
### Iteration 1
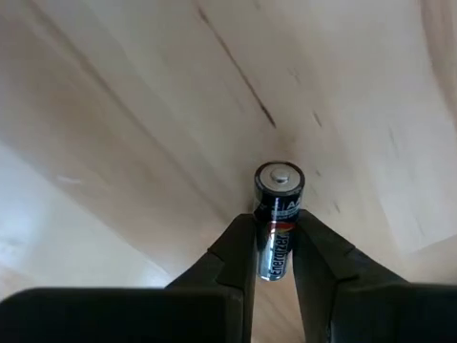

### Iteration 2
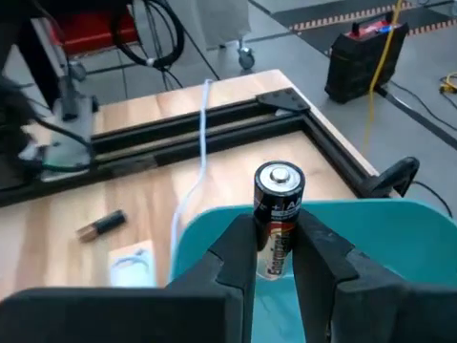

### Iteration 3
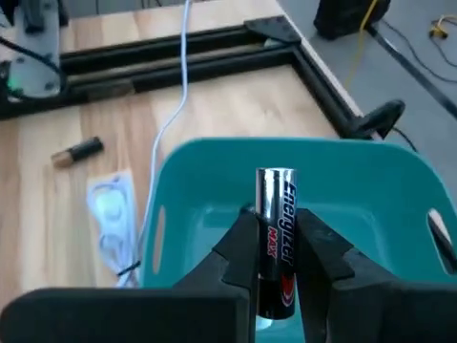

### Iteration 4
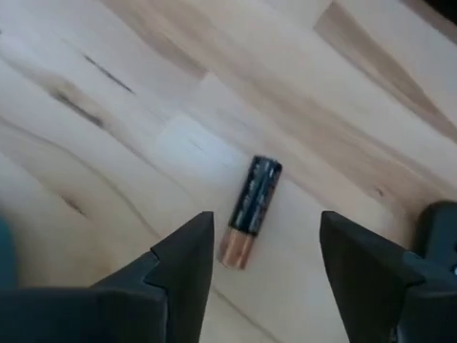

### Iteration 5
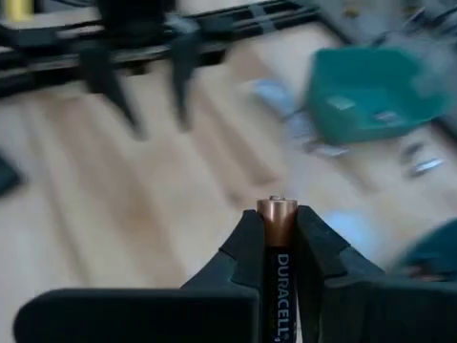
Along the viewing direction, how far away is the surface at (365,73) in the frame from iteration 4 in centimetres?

About 14.4 cm.

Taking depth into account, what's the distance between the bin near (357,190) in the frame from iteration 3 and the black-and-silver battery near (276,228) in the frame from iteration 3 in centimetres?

About 20.5 cm.

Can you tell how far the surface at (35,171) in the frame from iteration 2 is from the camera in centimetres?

About 36.5 cm.

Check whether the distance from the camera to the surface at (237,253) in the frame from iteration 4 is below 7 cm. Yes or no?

No.

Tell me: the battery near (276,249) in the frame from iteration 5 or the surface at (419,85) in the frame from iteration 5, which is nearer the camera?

The battery near (276,249) in the frame from iteration 5.

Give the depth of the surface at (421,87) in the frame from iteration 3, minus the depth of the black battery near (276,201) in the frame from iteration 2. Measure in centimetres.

161.9 cm.

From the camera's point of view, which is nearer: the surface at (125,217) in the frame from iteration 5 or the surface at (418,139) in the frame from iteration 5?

The surface at (125,217) in the frame from iteration 5.

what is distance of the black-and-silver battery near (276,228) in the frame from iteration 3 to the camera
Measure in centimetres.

About 9.4 cm.

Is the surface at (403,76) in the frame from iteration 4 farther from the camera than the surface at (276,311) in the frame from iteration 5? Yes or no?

Yes.

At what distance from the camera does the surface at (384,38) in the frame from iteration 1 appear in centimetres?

About 7.5 cm.

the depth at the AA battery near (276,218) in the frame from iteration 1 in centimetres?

About 8.9 cm.

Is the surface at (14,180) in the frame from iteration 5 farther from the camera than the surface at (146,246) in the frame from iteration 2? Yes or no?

Yes.

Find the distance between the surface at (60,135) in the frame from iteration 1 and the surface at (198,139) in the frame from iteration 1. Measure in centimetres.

About 3.6 cm.

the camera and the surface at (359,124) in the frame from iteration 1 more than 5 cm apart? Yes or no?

Yes.

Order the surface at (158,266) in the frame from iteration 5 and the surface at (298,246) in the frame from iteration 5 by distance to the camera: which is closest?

The surface at (298,246) in the frame from iteration 5.

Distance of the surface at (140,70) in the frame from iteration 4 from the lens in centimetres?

About 14.3 cm.

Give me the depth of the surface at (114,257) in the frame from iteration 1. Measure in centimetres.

About 11.6 cm.

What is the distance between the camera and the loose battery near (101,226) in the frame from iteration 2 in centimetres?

About 32.3 cm.

